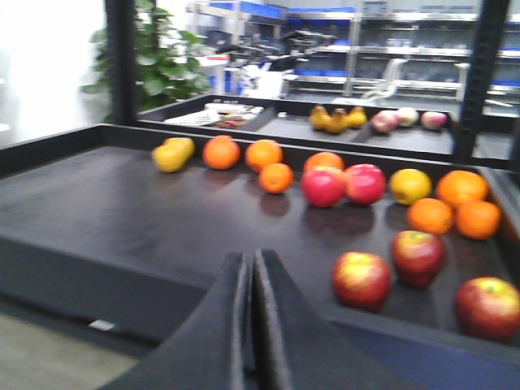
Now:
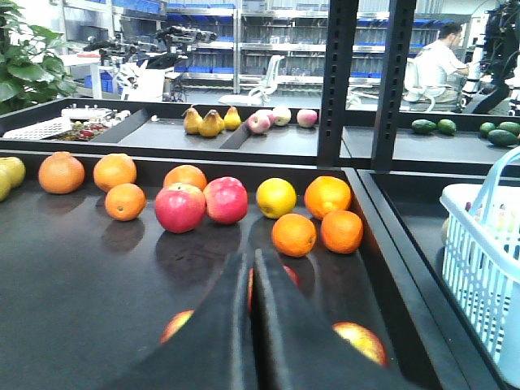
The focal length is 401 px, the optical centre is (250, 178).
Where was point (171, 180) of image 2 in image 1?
[312, 164]
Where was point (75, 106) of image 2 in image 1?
[219, 101]
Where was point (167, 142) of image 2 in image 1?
[298, 135]
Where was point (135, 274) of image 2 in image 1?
[291, 232]
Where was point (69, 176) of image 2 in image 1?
[228, 156]
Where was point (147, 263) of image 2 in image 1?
[298, 226]
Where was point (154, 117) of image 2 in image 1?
[282, 113]
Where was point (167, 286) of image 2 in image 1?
[319, 244]
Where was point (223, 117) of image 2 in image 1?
[347, 115]
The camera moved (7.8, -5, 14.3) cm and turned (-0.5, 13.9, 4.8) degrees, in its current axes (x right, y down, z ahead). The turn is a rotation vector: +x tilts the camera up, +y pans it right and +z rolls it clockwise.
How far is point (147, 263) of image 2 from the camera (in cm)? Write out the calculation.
In image 1: (298, 226)
Lens distortion: small
Corrected for the turn = (298, 226) rotated by (0.5, -13.9, -4.8) degrees = (204, 222)
Disparity in x = 204 - 147 = 57 px
Pixels from centre = 204 - 250 = -46 px
Depth = (focal length × move right - pixels from centre × move ahead) / disparity = (401 × 7.8 - (-46) × 14.3) / 57 = (3127.8 - (-657.8)) / 57 = 3785.6 / 57 = 66.4 cm
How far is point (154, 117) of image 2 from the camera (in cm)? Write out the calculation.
In image 1: (282, 113)
Lens distortion: small
Corrected for the turn = (282, 113) rotated by (0.5, -13.9, -4.8) degrees = (178, 110)
Disparity in x = 178 - 154 = 24 px
Pixels from centre = 178 - 250 = -72 px
Depth = (focal length × move right - pixels from centre × move ahead) / disparity = (401 × 7.8 - (-72) × 14.3) / 24 = (3127.8 - (-1029.6)) / 24 = 4157.4 / 24 = 173.2 cm
